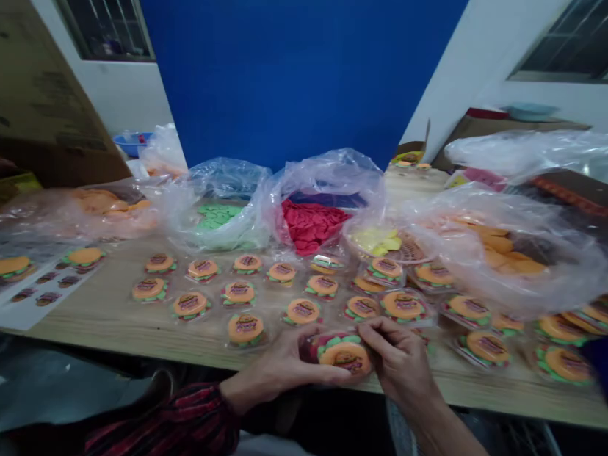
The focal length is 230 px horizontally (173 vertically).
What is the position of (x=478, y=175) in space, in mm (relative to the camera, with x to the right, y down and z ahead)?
(619, -247, 928)

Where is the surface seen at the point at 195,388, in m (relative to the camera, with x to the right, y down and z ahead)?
(-0.117, 0.228, 0.225)

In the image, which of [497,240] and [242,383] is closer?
[242,383]

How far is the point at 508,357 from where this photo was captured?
40.0 cm

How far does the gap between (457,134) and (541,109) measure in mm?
463

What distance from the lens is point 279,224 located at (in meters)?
0.543

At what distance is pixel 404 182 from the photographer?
1.209 metres

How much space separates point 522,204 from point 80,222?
3.263 feet

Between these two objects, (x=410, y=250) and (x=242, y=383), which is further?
(x=410, y=250)

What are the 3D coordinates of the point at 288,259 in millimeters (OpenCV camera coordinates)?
(-40, 100, 557)

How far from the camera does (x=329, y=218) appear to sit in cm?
64.8

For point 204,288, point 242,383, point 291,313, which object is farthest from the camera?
point 204,288

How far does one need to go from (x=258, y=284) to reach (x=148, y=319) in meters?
0.220

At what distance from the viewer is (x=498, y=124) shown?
161.2 centimetres

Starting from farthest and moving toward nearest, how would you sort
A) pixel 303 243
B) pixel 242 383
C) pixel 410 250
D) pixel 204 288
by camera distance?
pixel 410 250, pixel 303 243, pixel 204 288, pixel 242 383

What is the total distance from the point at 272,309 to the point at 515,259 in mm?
619

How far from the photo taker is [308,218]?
610 mm

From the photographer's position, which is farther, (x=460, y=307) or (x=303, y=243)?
(x=303, y=243)

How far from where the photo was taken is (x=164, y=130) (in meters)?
0.694

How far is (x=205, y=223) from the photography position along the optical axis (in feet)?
2.084

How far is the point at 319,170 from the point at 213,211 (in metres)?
0.393

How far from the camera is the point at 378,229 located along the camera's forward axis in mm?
549

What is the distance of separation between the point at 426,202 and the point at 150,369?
4.242ft
